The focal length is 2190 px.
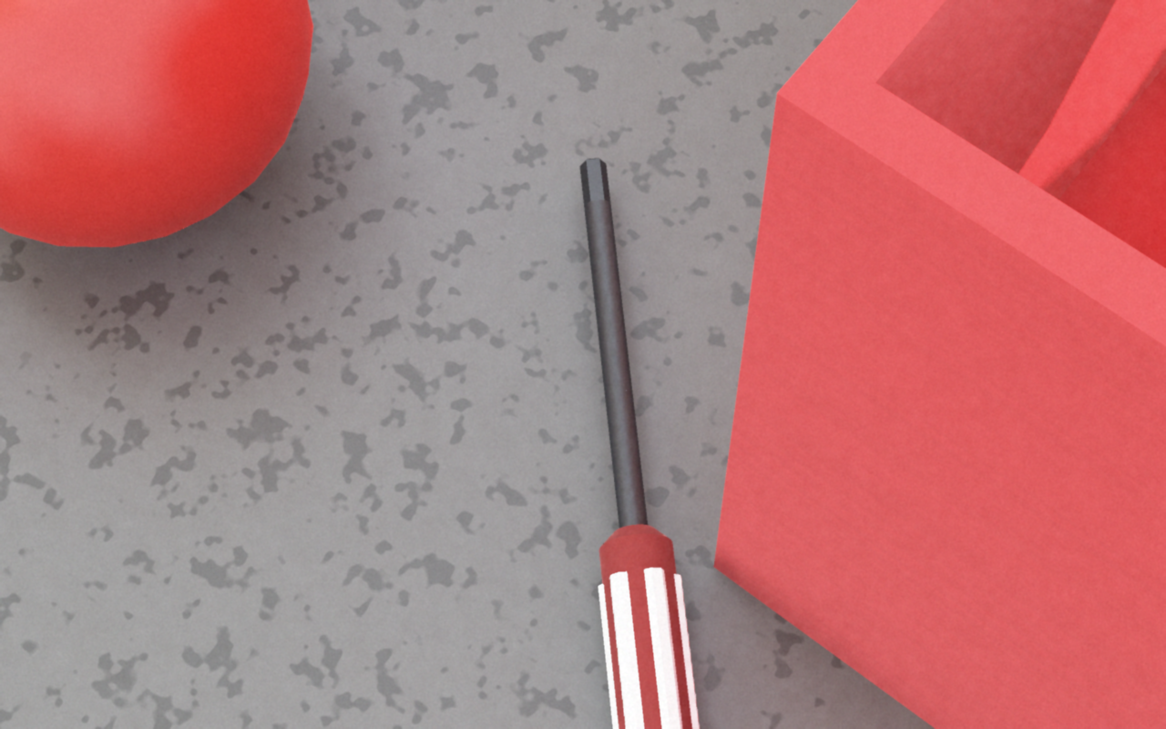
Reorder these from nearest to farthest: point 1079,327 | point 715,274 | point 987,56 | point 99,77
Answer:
point 1079,327
point 987,56
point 99,77
point 715,274

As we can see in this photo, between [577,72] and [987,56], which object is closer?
[987,56]

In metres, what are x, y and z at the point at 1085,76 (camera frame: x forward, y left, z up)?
(0.385, -0.088, 0.051)

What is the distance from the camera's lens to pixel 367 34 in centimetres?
46.8

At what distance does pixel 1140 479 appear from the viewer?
10.88 inches

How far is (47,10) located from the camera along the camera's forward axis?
383mm

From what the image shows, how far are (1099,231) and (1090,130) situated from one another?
0.180 meters

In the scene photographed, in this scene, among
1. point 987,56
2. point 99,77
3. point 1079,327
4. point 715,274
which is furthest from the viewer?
point 715,274

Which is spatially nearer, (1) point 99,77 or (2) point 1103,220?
(1) point 99,77

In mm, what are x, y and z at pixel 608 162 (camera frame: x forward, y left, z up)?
(454, -5, 42)

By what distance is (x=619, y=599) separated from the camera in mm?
400

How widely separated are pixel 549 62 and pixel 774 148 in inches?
7.77

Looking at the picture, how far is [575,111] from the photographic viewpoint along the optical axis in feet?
1.508

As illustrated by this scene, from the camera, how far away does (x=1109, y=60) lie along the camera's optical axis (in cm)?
39.6

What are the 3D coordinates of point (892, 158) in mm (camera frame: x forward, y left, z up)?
(259, -37, 24)

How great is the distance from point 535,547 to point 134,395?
86 mm

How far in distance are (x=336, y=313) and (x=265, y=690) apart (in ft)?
0.259

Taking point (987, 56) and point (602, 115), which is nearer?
point (987, 56)

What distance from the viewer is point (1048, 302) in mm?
258

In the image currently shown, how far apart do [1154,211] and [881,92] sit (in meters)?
0.199

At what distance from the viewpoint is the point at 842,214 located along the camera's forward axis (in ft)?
0.903

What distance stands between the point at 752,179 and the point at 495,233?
0.055m

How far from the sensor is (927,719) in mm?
402
